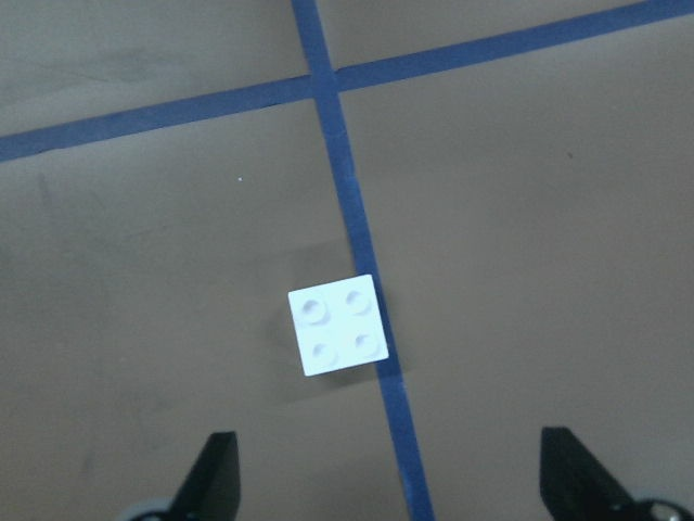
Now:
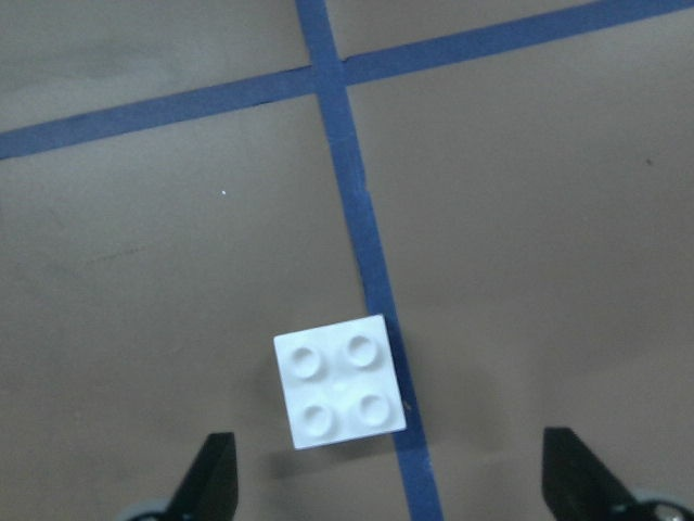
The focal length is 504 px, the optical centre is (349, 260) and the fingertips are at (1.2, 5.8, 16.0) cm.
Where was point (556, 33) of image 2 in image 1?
[504, 51]
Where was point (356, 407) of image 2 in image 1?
[352, 344]
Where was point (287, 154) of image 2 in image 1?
[290, 148]
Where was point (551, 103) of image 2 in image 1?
[498, 109]
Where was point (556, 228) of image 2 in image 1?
[501, 207]
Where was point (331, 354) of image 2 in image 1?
[333, 304]
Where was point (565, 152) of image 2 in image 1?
[508, 147]
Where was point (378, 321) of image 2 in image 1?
[368, 279]
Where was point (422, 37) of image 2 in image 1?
[399, 53]
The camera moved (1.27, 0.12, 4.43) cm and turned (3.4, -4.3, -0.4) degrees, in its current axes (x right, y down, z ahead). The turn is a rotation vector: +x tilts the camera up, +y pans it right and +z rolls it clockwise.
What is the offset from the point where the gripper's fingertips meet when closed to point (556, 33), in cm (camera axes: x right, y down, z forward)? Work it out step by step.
In image 1: (504, 51)
Lens distortion: small
Without the rotation = (504, 51) rotated by (-3.4, 4.3, 0.4) degrees = (544, 82)
Parallax in y = 82 - 33 = 49 px
Pixels from centre = 82 - 260 = -178 px
Depth = (focal length * move down - pixels from centre * move ahead) / parallax = (504 * 0.12 - (-178) * 4.43) / 49 = (60.48 - (-788.54)) / 49 = 849.02 / 49 = 17.3 cm
Right of the camera = (x - centre x) * depth / focal length = (556 - 349) * 17.3 / 504 = 7.1 cm
Down from the camera = (y - centre y) * depth / focal length = (33 - 260) * 17.3 / 504 = -7.8 cm
Offset = (right, down, depth) - fingertips = (7.1, -7.8, 17.3) - (1.2, 5.8, 16.0) = (5.9, -13.6, 1.3) cm
Between the fingers? no
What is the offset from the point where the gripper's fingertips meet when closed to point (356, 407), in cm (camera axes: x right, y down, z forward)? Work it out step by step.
In image 1: (352, 344)
Lens distortion: small
Without the rotation = (352, 344) rotated by (-3.4, 4.3, 0.4) degrees = (389, 376)
Parallax in x = 389 - 356 = 33 px
Pixels from centre = 389 - 349 = 40 px
Depth = (focal length * move right - pixels from centre * move ahead) / parallax = (504 * 1.27 - 40 * 4.43) / 33 = (640.08 - 177.2) / 33 = 462.88 / 33 = 14.0 cm
Right of the camera = (x - centre x) * depth / focal length = (356 - 349) * 14.0 / 504 = 0.2 cm
Down from the camera = (y - centre y) * depth / focal length = (407 - 260) * 14.0 / 504 = 4.1 cm
Offset = (right, down, depth) - fingertips = (0.2, 4.1, 14.0) - (1.2, 5.8, 16.0) = (-1.0, -1.7, -2.0) cm
Between the fingers? no
